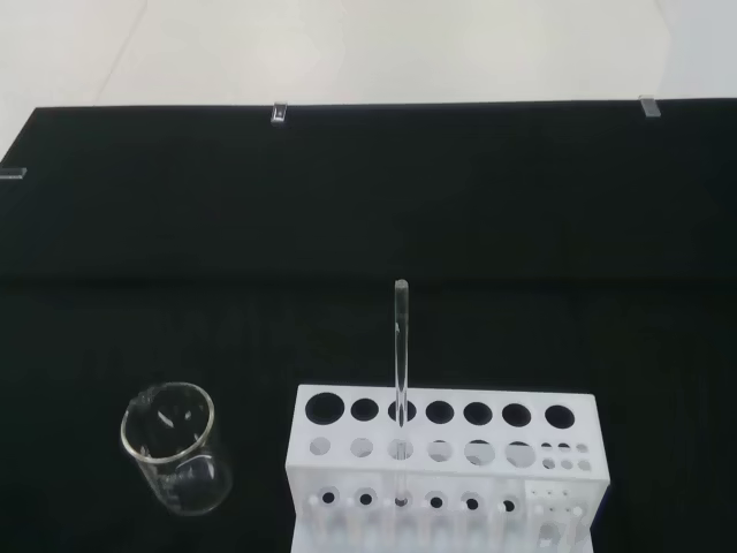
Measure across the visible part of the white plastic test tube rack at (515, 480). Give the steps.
True size ≈ 22.5 cm
Edges: (287, 469), (607, 469)
Size in the image = 607 − 287 = 320 px
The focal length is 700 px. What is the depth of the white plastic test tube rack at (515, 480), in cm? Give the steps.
Distance = focal length × true size ÷ size in the image = 700 × 22.5 ÷ 320 = 49.2 cm
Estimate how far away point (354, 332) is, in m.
0.696
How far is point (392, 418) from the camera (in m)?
0.528
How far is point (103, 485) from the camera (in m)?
0.590
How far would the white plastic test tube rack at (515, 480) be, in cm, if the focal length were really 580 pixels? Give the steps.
Distance = focal length × true size ÷ size in the image = 580 × 22.5 ÷ 320 = 40.8 cm
